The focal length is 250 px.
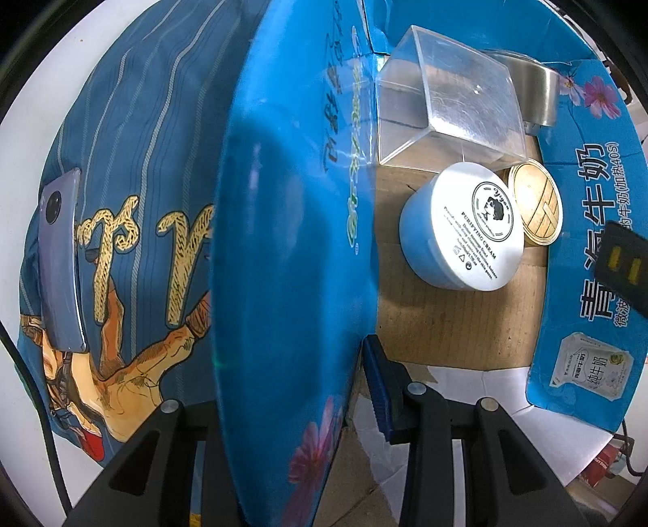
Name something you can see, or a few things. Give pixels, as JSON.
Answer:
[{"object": "blue cardboard box wall", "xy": [292, 243]}]

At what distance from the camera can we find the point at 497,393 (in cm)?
19.0

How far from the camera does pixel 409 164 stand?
0.185 metres

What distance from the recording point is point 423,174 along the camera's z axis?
0.610 ft
